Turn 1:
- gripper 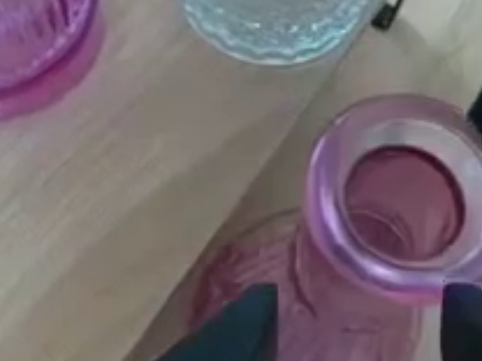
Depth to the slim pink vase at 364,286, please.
About 11.3cm.
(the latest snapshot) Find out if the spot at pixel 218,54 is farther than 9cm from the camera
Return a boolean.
true
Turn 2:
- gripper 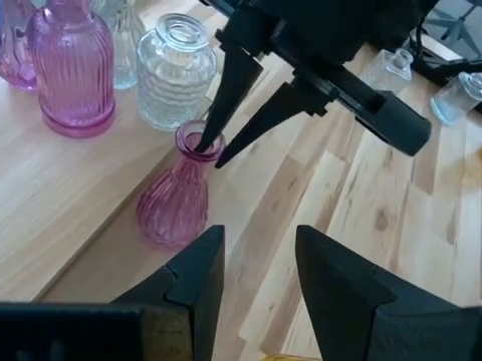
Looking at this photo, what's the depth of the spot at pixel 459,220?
Its depth is about 48.3cm.
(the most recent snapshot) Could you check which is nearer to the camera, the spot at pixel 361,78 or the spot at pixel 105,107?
The spot at pixel 105,107, it seems.
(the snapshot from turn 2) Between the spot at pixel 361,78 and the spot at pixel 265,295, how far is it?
~40.8cm
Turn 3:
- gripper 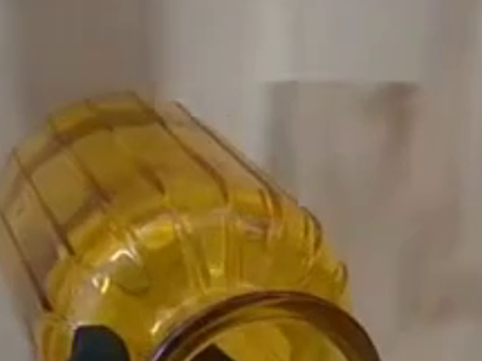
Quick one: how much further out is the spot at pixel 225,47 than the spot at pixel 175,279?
Around 11.5cm, I think.
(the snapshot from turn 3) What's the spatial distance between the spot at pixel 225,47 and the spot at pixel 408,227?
~7.9cm
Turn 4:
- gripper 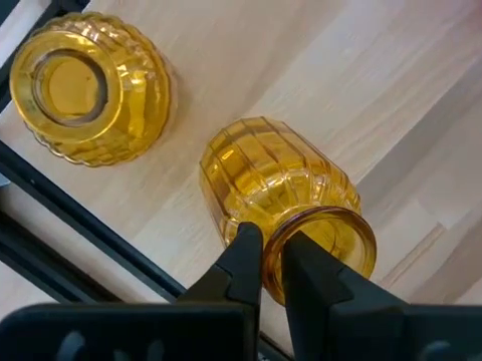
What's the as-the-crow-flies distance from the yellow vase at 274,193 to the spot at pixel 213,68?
Around 11.9cm.
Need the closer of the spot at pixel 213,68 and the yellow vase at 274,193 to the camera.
The yellow vase at 274,193, I think.
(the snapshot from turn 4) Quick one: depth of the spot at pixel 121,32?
It's about 12.5cm away.
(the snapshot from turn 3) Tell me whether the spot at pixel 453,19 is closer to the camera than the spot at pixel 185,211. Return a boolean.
false
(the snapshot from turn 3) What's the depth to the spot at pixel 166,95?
About 21.9cm.
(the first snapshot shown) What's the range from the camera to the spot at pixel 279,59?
It's 23.2cm away.
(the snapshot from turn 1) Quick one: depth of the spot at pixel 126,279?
Somewhere near 20.9cm.
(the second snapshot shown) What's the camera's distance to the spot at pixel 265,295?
I'd say 32.9cm.
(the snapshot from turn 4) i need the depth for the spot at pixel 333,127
Somewhere near 21.0cm.
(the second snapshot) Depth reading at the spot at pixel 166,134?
33.4cm from the camera.
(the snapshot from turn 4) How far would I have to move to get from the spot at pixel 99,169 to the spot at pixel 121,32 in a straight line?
Looks like 10.3cm.
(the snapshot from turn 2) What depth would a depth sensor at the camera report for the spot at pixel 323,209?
About 41.1cm from the camera.
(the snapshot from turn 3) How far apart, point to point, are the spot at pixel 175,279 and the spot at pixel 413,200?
That's roughly 14.4cm.
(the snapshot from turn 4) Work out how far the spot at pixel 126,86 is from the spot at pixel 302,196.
Straight line: 7.3cm.
